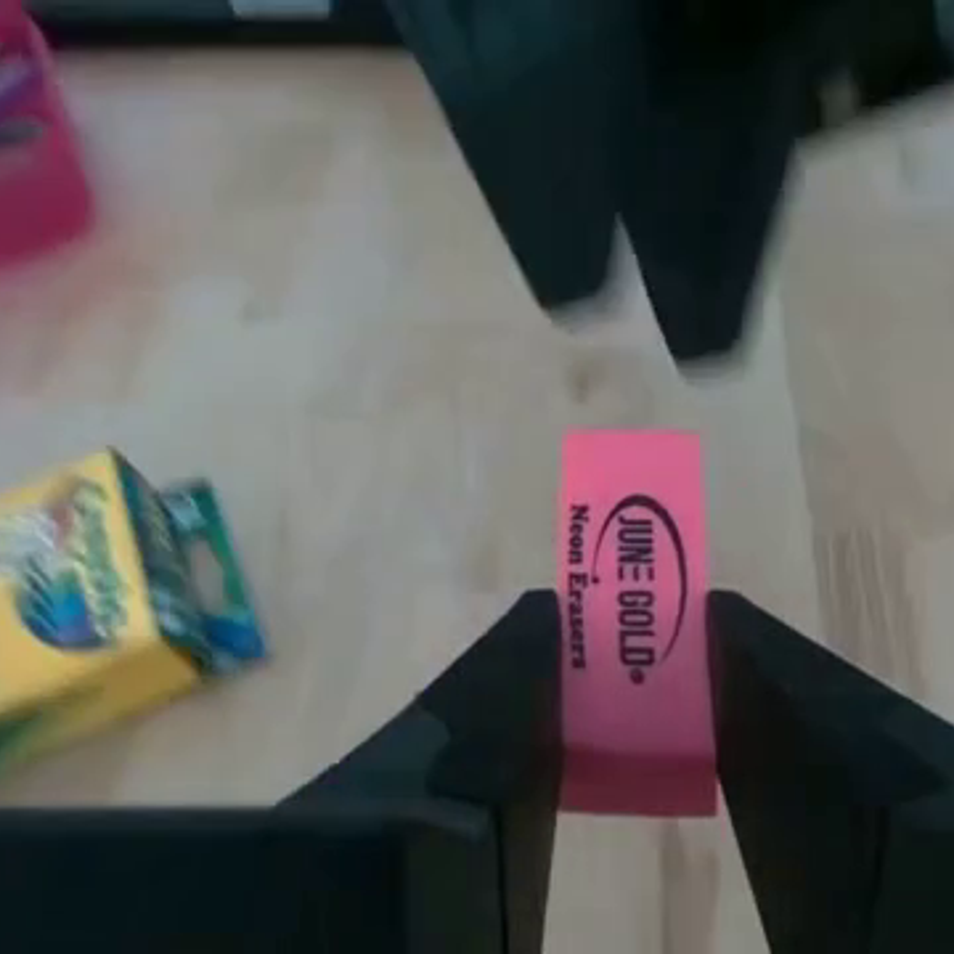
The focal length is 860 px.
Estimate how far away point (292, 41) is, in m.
0.439
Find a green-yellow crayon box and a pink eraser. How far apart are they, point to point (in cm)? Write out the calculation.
Green-yellow crayon box: pixel (6, 626), depth: about 22.1 cm
Pink eraser: pixel (632, 502), depth: about 11.2 cm
Offset in the image plane: about 15.6 cm
Depth offset = 22.1 - 11.2 = 10.9 cm
Distance = sqrt(offset in the image plane^2 + depth offset^2) = sqrt(15.6^2 + 10.9^2) = 19.0 cm
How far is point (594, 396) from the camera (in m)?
0.297
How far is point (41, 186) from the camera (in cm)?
33.1
